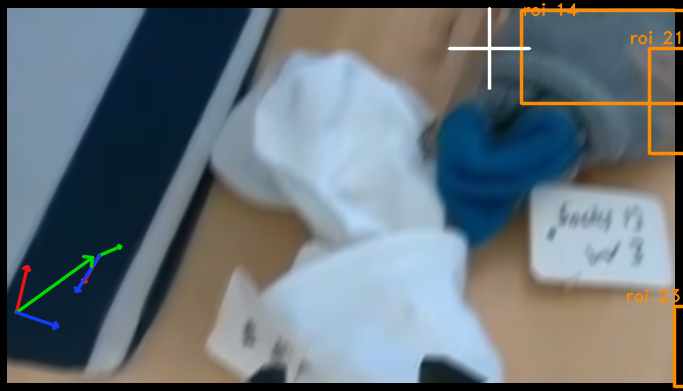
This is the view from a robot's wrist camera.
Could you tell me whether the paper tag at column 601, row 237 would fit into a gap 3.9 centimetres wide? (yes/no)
no
